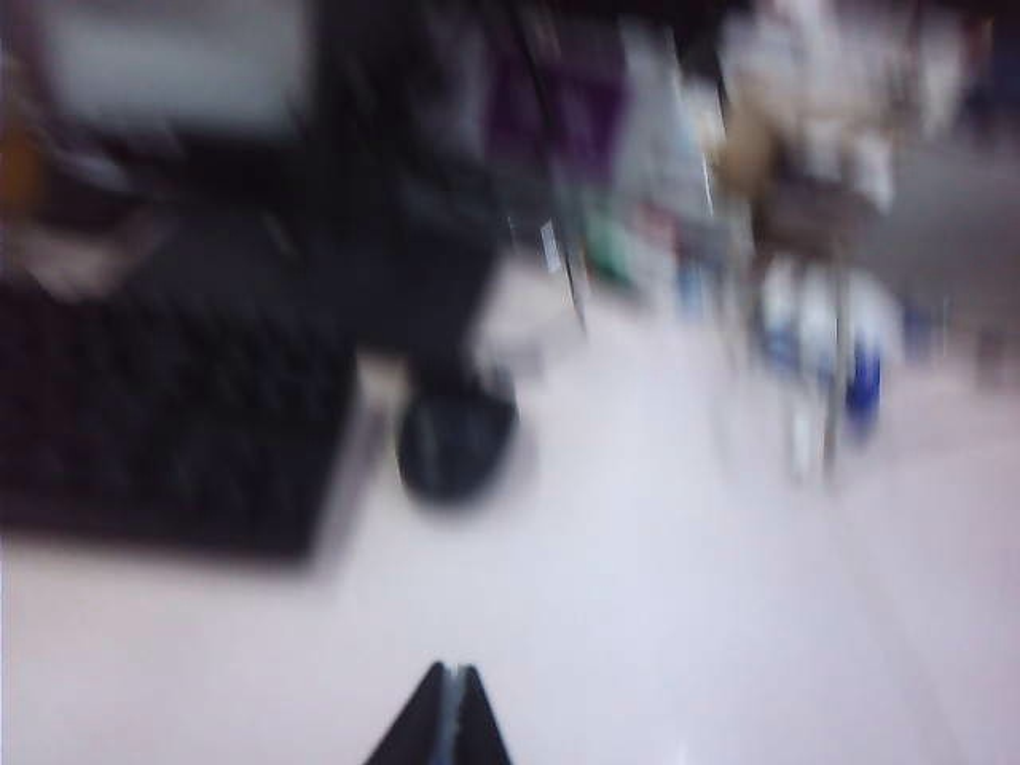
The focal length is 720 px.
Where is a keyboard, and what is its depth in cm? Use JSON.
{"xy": [153, 423], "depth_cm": 31.5}
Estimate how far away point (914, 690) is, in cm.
33.2
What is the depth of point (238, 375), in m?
0.347
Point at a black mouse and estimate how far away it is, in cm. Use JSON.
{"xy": [455, 445], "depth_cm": 35.5}
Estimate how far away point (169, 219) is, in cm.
52.8
